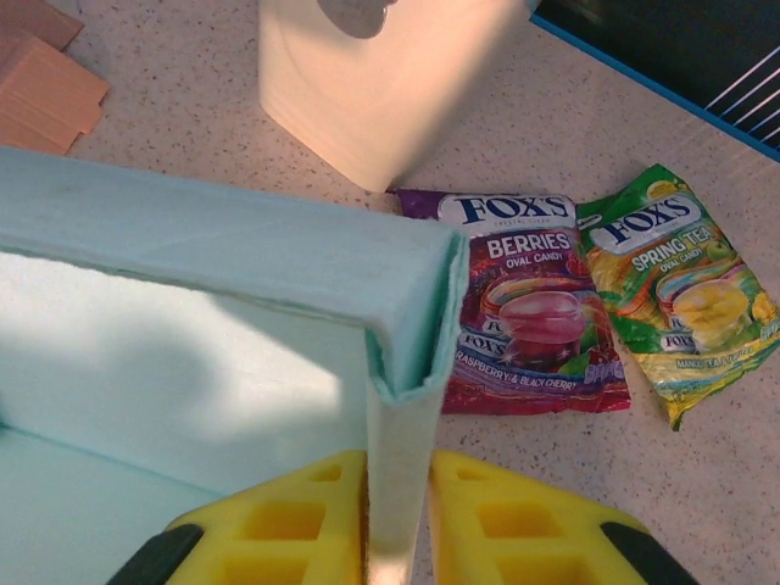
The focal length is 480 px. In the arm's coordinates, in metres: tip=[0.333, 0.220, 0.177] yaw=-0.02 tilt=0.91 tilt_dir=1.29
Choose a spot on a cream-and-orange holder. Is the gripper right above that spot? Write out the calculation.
Cream-and-orange holder: pixel (390, 87)
Spot straight below the gripper: (297, 494)
Offset right in the image ~ 0.022 m
Offset up in the image ~ 0.184 m
Image right, in the arm's axes = (cos(yaw), sin(yaw)) = (cos(-0.02), sin(-0.02)) = (1.000, -0.020)
Image up, in the arm's axes = (-sin(yaw), cos(yaw)) = (0.020, 1.000)
Move = offset right * image right + offset up * image up = 0.022 * (1.000, -0.020) + 0.184 * (0.020, 1.000) = (0.026, 0.184) m
Goal = tip + move = (0.333, 0.220) + (0.026, 0.184) = (0.359, 0.404) m
Length of the move = sqrt(0.026**2 + 0.184**2) = 0.186 m
Lined up (within 0.02 m)? 0.186 >= 0.02, so no
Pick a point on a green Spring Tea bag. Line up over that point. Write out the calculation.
Green Spring Tea bag: pixel (677, 285)
Spot straight below the gripper: (297, 494)
Offset right in the image ~ 0.247 m
Offset up in the image ~ 0.132 m
Image right, in the arm's axes = (cos(yaw), sin(yaw)) = (cos(-0.02), sin(-0.02)) = (1.000, -0.020)
Image up, in the arm's axes = (-sin(yaw), cos(yaw)) = (0.020, 1.000)
Move = offset right * image right + offset up * image up = 0.247 * (1.000, -0.020) + 0.132 * (0.020, 1.000) = (0.250, 0.127) m
Goal = tip + move = (0.333, 0.220) + (0.250, 0.127) = (0.583, 0.347) m
Length of the move = sqrt(0.250**2 + 0.127**2) = 0.280 m
Lined up to begin with (within 0.02 m)? 0.280 >= 0.02, so no
